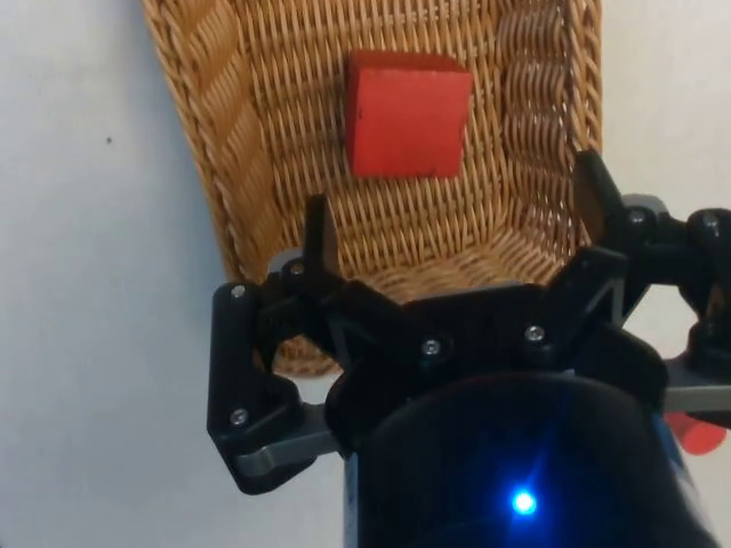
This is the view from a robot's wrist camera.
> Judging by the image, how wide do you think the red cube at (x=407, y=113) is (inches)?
roughly 2.2 inches
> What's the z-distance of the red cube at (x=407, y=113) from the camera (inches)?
roughly 12.6 inches
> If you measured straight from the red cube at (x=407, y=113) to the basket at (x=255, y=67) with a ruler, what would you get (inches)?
roughly 3.4 inches
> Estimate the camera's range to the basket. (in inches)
roughly 13.8 inches
